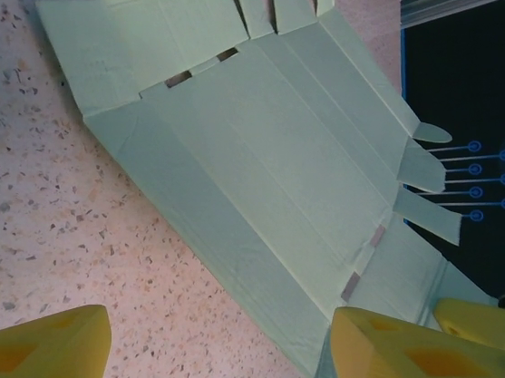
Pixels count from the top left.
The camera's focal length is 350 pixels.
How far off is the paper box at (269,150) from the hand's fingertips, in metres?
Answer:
0.136 m
